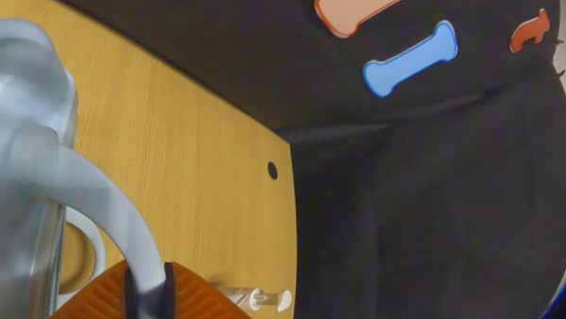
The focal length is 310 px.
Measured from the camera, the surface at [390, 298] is 97.9 cm away.
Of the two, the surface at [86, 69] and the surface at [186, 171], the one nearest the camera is the surface at [86, 69].
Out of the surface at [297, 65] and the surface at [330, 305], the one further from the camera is the surface at [330, 305].
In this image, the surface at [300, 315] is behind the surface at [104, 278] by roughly 90.8 cm.
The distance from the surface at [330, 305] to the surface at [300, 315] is 11.8 cm.
